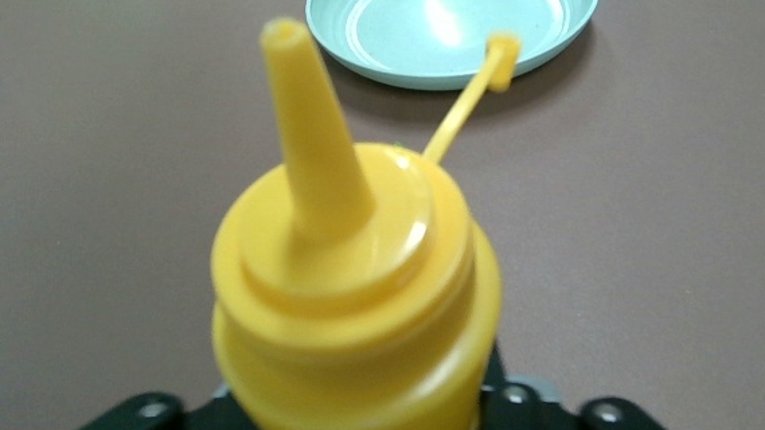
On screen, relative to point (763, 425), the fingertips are higher.
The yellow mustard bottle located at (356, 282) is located 3.8 inches from the end effector's fingertips.
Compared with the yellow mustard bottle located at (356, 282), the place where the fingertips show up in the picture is lower.
